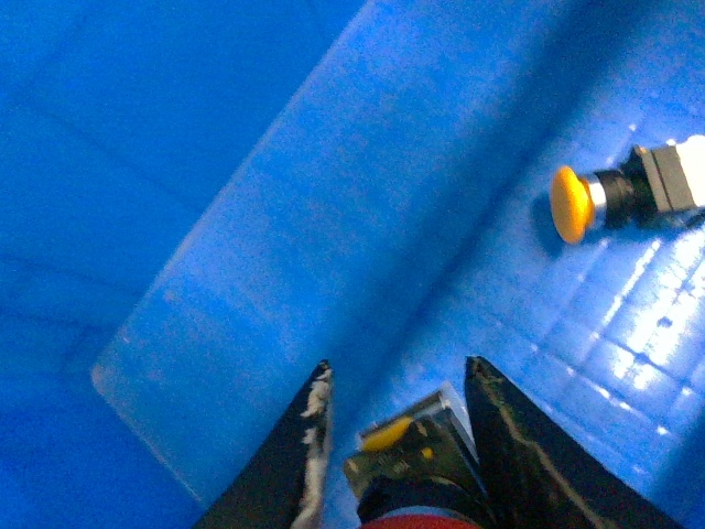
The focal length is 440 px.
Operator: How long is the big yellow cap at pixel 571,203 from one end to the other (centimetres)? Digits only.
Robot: 3.5
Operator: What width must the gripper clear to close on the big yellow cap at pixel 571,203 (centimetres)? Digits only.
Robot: 2.0
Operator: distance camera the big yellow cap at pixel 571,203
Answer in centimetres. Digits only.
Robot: 21.1
